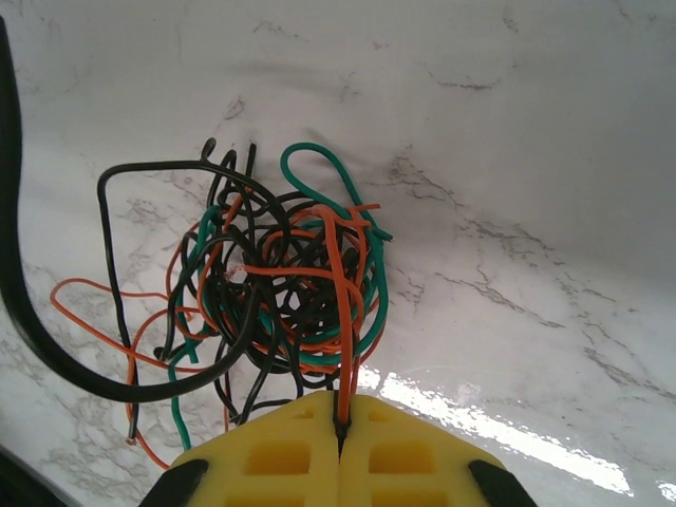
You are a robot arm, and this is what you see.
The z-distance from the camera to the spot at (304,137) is 7.1 inches.
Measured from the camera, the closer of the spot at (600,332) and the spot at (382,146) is the spot at (600,332).
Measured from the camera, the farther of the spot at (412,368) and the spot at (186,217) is the spot at (186,217).
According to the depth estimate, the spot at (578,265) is 5.5 inches from the camera.
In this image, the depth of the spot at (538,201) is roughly 5.7 inches.
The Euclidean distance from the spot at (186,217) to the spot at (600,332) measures 7.4 inches.
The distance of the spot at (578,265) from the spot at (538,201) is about 1.0 inches.
